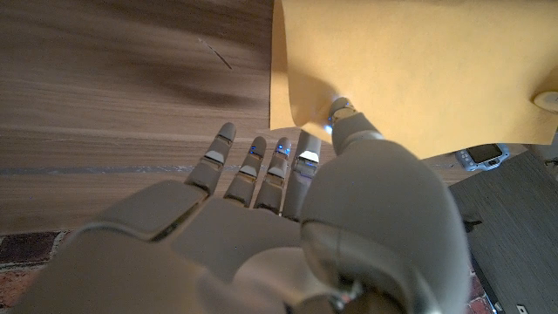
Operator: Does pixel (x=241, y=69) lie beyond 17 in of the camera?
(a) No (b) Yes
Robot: (a) No
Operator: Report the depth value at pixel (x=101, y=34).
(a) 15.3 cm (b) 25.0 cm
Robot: (a) 15.3 cm
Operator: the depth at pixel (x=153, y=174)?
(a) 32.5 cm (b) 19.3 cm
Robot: (a) 32.5 cm
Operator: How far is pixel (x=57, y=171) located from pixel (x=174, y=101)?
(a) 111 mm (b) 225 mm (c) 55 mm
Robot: (b) 225 mm
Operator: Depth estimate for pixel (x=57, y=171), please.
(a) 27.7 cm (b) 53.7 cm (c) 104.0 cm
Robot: (a) 27.7 cm
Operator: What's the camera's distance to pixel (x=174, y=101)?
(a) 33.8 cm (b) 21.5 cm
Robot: (b) 21.5 cm
